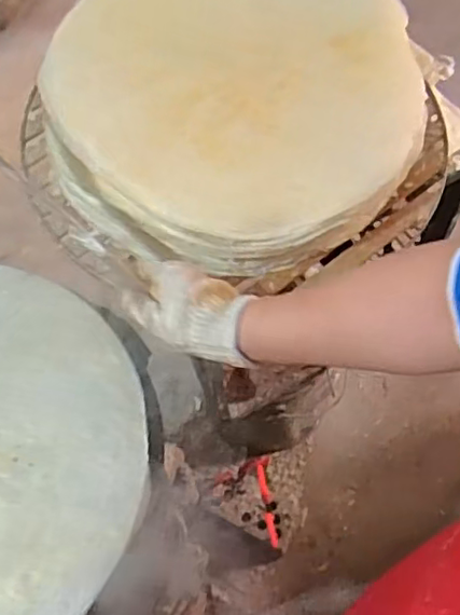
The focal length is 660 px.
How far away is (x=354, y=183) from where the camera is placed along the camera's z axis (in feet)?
2.101

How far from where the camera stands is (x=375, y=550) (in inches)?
52.28

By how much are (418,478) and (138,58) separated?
1.069 meters

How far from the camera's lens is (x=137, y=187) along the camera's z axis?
24.19 inches

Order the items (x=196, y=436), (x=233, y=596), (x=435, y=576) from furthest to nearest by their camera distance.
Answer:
1. (x=196, y=436)
2. (x=233, y=596)
3. (x=435, y=576)

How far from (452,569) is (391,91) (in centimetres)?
48.4

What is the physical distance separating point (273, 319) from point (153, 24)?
0.384 meters

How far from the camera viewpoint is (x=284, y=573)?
130.2cm

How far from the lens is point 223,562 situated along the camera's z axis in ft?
4.262

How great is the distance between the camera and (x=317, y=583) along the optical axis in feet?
4.248

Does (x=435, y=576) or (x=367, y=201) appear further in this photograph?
(x=367, y=201)

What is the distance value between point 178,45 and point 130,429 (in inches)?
15.62

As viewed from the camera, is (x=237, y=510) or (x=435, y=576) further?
(x=237, y=510)

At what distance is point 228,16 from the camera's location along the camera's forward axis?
72.4cm

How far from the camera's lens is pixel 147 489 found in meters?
0.533

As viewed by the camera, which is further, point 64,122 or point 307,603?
point 307,603

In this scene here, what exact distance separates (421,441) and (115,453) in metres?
1.026

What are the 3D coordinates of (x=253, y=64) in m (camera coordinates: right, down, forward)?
(0.026, -0.253, 0.699)

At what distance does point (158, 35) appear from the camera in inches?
27.64

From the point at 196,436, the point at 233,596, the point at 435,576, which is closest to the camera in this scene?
the point at 435,576

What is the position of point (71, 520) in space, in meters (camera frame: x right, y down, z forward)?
(-0.121, 0.165, 0.520)

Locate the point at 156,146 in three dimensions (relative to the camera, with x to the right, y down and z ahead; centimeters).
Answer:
(-6.7, -15.0, 63.1)

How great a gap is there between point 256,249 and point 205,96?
0.548 feet
